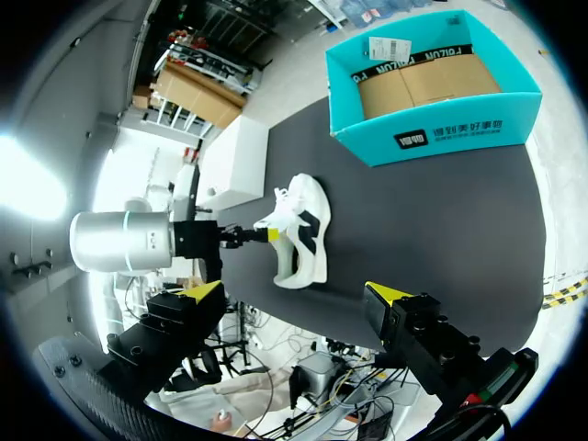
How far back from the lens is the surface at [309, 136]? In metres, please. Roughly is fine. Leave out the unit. 0.58
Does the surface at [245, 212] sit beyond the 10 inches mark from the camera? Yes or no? Yes
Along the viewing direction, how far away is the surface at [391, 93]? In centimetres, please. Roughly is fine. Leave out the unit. 37
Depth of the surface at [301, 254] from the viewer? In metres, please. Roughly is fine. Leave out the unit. 0.42
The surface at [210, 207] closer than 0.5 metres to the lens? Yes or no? No
